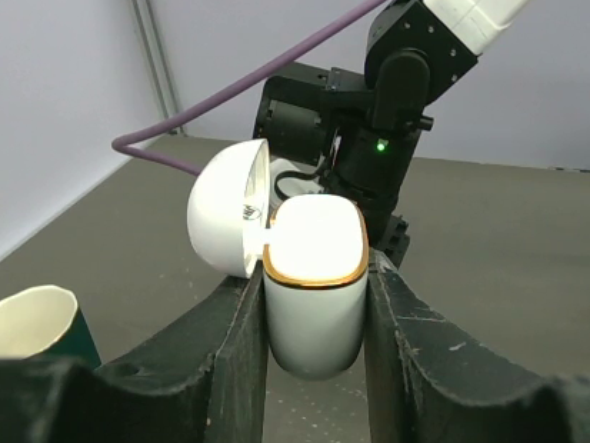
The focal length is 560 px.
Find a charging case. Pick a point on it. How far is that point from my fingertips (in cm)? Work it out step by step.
Where the fingertips would meet: at (316, 265), depth ≈ 14.9 cm
Charging case: at (310, 246), depth ≈ 12.1 cm
Forward = object depth − fingertip depth = 12.1 − 14.9 = -2.8 cm
Right of the fingertips ≈ -0.1 cm
Down from the fingertips ≈ -0.8 cm
Straight-line distance = √(forward² + right² + down²) = √((-2.8)² + (-0.1)² + (-0.8)²) = 2.9 cm
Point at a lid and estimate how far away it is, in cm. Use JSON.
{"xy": [230, 193], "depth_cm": 11.6}
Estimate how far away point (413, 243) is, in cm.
62.7
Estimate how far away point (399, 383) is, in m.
0.072
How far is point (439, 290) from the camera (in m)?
0.559
